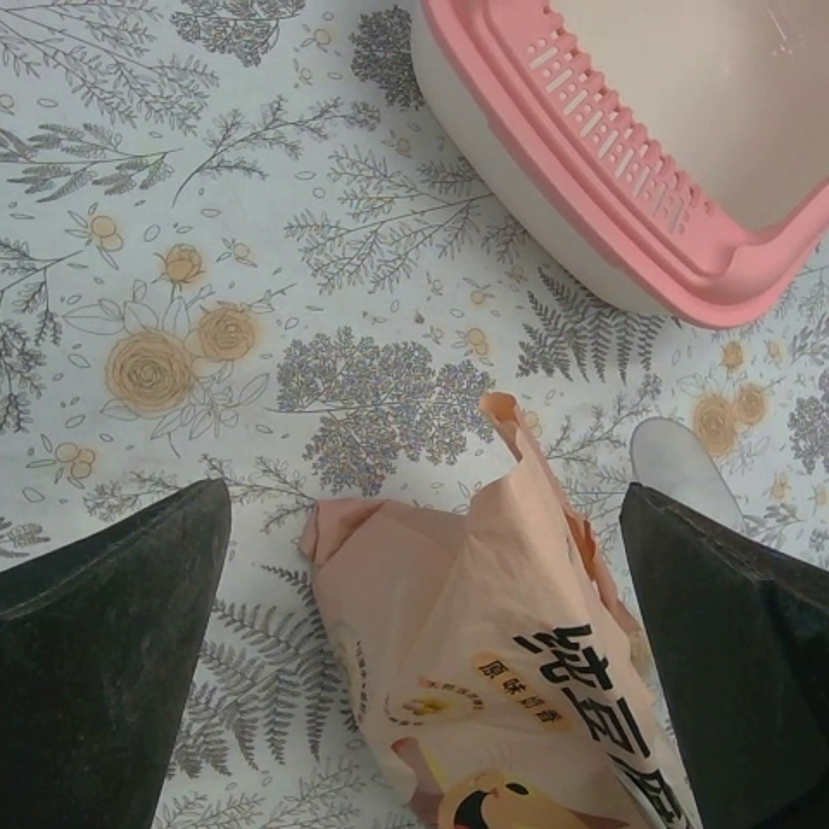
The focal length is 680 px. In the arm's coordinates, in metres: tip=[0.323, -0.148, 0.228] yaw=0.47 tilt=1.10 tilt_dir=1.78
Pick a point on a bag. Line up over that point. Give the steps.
Bag: at (482, 631)
Where the gripper would land: (240, 515)
Error right in the image ≈ 0.046 m
Error up in the image ≈ -0.038 m
Image right, in the arm's axes = (cos(yaw), sin(yaw)) = (cos(0.47), sin(0.47)) = (0.892, 0.453)
Image up, in the arm's axes = (-sin(yaw), cos(yaw)) = (-0.453, 0.892)
Move = error right · image right + error up · image up = 0.046 · (0.892, 0.453) + (-0.038) · (-0.453, 0.892) = (0.058, -0.013) m
Goal = tip + move = (0.323, -0.148) + (0.058, -0.013) = (0.381, -0.161) m
Length of the move = √(0.058² + (-0.013)²) = 0.059 m
Lined up to begin with (within 0.02 m)? 0.059 ≥ 0.02, so no
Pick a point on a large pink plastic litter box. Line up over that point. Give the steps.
Large pink plastic litter box: at (650, 182)
Where the gripper would land: (240, 515)
Error right in the image ≈ 0.179 m
Error up in the image ≈ 0.171 m
Image right, in the arm's axes = (cos(yaw), sin(yaw)) = (cos(0.47), sin(0.47)) = (0.892, 0.453)
Image up, in the arm's axes = (-sin(yaw), cos(yaw)) = (-0.453, 0.892)
Move = error right · image right + error up · image up = 0.179 · (0.892, 0.453) + 0.171 · (-0.453, 0.892) = (0.082, 0.234) m
Goal = tip + move = (0.323, -0.148) + (0.082, 0.234) = (0.405, 0.086) m
Length of the move = √(0.082² + 0.234²) = 0.248 m
Lined up to begin with (within 0.02 m)? 0.248 ≥ 0.02, so no
